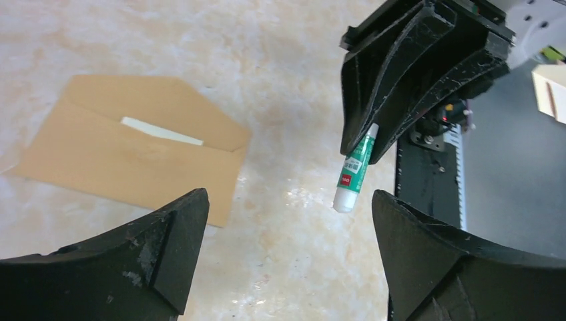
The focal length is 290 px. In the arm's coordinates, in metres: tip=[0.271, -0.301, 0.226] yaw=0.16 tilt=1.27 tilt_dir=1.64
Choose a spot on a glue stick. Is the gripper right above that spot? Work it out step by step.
Glue stick: pixel (354, 167)
Where the gripper would land: (236, 242)
Offset right in the picture ≈ 0.073 m
Offset up in the picture ≈ 0.046 m
Picture right, in the arm's axes = (cos(yaw), sin(yaw)) = (cos(0.16), sin(0.16)) = (0.987, 0.159)
Picture up, in the arm's axes = (-sin(yaw), cos(yaw)) = (-0.159, 0.987)
Move = offset right × picture right + offset up × picture up = 0.073 × (0.987, 0.159) + 0.046 × (-0.159, 0.987) = (0.065, 0.057) m
Goal = tip + move = (0.271, -0.301) + (0.065, 0.057) = (0.336, -0.244) m
Length of the move = √(0.065² + 0.057²) = 0.086 m
Lined up (within 0.02 m)? 0.086 ≥ 0.02, so no
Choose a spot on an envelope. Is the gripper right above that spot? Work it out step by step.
Envelope: pixel (91, 155)
Where the gripper would land: (236, 242)
Offset right in the picture ≈ -0.168 m
Offset up in the picture ≈ 0.087 m
Picture right, in the arm's axes = (cos(yaw), sin(yaw)) = (cos(0.16), sin(0.16)) = (0.987, 0.159)
Picture up, in the arm's axes = (-sin(yaw), cos(yaw)) = (-0.159, 0.987)
Move = offset right × picture right + offset up × picture up = -0.168 × (0.987, 0.159) + 0.087 × (-0.159, 0.987) = (-0.180, 0.059) m
Goal = tip + move = (0.271, -0.301) + (-0.180, 0.059) = (0.091, -0.242) m
Length of the move = √((-0.180)² + 0.059²) = 0.189 m
Lined up (within 0.02 m)? 0.189 ≥ 0.02, so no
